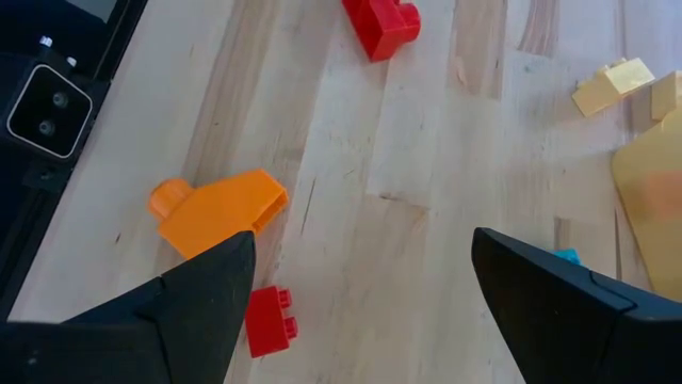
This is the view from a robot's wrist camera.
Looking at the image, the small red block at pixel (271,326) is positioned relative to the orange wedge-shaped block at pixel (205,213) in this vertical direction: down.
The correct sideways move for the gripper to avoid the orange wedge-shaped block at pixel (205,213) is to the right.
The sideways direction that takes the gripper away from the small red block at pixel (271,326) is right.
